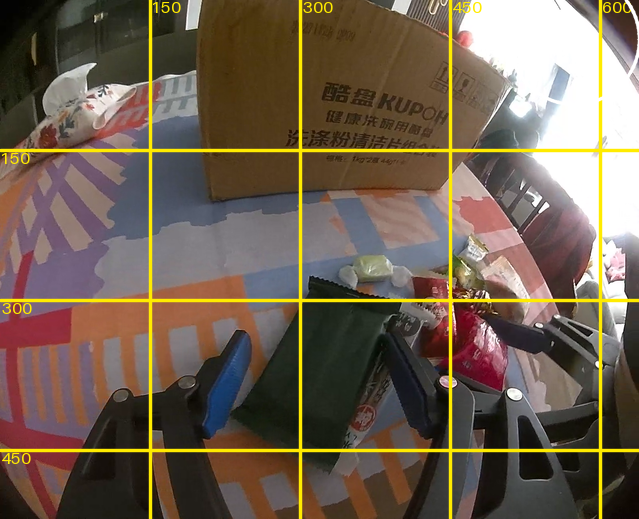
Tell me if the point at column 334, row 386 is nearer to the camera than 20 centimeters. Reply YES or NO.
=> YES
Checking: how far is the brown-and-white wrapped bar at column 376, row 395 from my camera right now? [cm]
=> About 10.1 centimeters
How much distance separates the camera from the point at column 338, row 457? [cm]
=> About 8.2 centimeters
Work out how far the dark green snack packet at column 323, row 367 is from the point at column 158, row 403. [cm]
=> About 7.3 centimeters
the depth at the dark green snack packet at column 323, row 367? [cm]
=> About 10.7 centimeters
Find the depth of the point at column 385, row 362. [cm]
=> About 10.7 centimeters
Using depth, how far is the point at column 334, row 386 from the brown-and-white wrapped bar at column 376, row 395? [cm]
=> About 2.0 centimeters
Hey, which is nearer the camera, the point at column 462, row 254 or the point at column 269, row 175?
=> The point at column 269, row 175
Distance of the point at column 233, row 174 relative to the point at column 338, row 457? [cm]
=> About 16.7 centimeters
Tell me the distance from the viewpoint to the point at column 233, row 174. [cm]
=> About 14.5 centimeters
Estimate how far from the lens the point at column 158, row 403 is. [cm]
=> About 6.2 centimeters
